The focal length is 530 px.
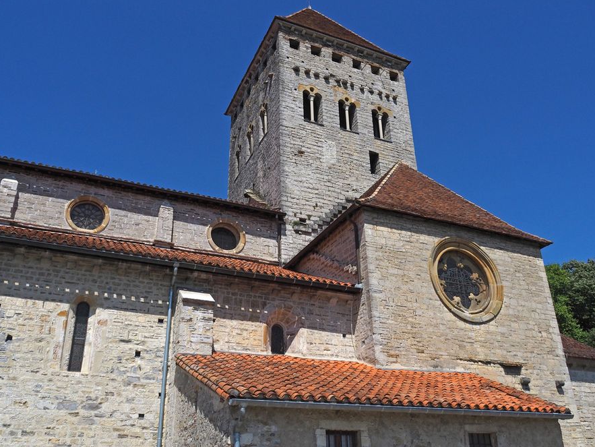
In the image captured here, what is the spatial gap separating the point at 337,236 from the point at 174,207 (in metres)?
5.15

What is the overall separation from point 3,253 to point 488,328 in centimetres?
1129

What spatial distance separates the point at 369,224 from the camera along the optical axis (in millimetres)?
13455

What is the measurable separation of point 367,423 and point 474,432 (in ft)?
7.64

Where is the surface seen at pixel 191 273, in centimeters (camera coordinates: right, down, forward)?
(-242, 113, 1214)

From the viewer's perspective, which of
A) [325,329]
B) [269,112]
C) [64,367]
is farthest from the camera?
[269,112]

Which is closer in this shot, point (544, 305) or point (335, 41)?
point (544, 305)

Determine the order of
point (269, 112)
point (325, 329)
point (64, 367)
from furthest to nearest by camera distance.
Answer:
point (269, 112)
point (325, 329)
point (64, 367)

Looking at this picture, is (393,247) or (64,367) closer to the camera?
(64,367)

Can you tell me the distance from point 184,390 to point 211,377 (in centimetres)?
139

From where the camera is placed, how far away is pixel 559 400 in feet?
42.9

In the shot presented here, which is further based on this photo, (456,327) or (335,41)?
(335,41)

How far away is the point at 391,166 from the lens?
69.0ft

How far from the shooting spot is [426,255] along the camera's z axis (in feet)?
45.0

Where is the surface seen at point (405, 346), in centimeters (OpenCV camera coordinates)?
(249, 285, 1223)

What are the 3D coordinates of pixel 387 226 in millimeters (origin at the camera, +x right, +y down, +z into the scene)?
(2327, 86, 13646)

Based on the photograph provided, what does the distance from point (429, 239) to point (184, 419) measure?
7594 millimetres

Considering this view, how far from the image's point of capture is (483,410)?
9927mm

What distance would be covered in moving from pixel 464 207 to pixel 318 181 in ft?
18.2

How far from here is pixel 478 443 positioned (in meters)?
10.3

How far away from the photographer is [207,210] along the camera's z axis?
1669 centimetres

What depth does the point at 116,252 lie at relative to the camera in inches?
453

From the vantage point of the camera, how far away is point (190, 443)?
9.71 meters
